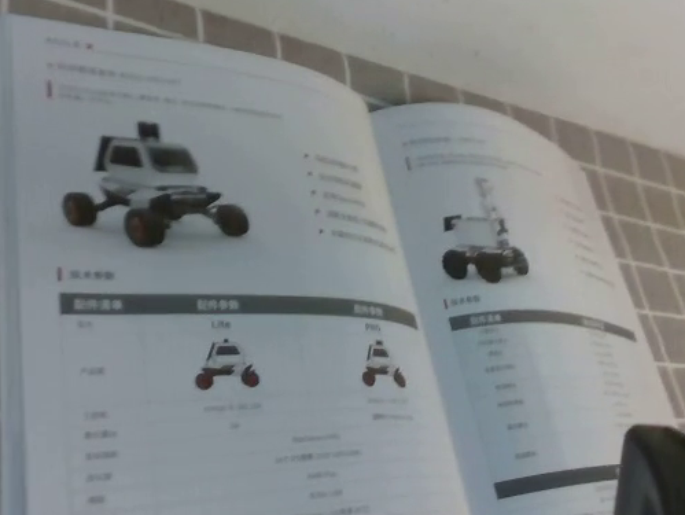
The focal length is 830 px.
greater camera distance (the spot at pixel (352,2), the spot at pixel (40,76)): spot at pixel (352,2)
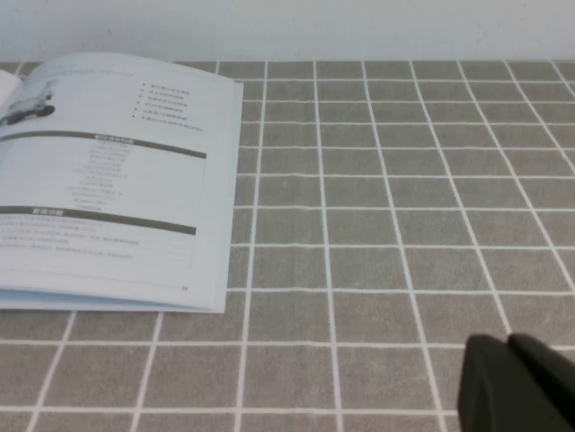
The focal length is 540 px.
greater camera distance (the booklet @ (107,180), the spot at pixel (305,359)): booklet @ (107,180)
